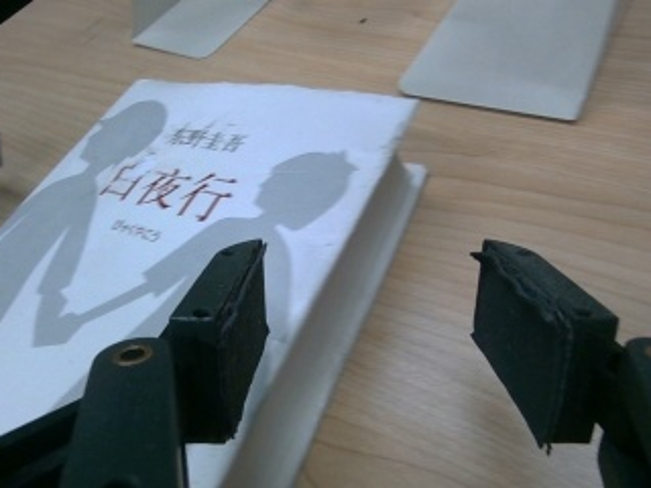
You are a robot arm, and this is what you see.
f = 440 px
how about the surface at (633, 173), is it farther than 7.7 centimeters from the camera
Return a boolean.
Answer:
True
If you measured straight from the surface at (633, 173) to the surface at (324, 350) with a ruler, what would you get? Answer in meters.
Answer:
0.128
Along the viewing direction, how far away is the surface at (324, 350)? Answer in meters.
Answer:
0.148
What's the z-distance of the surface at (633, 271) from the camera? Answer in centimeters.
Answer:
13.9
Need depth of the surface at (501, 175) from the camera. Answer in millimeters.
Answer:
172
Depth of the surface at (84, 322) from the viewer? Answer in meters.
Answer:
0.127
